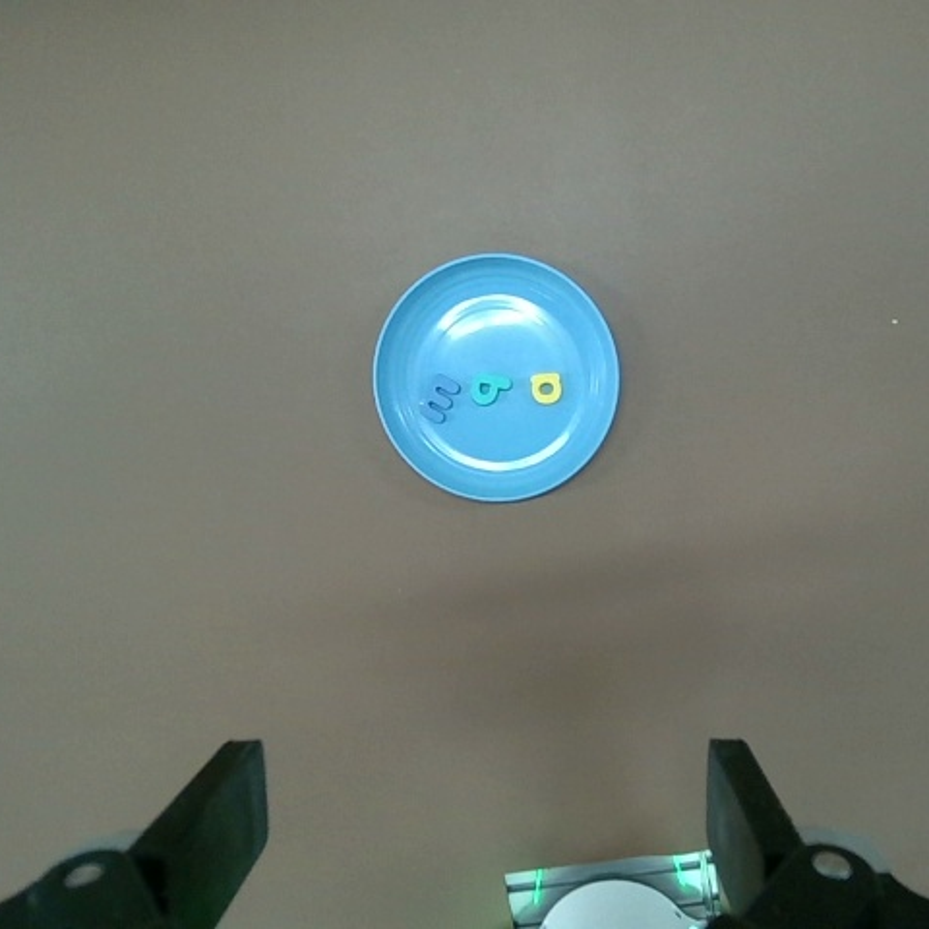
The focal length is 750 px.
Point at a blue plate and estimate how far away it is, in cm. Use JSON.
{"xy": [498, 372], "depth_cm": 62.1}
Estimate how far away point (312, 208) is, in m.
0.610
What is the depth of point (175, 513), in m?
0.652
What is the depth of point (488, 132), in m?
0.598
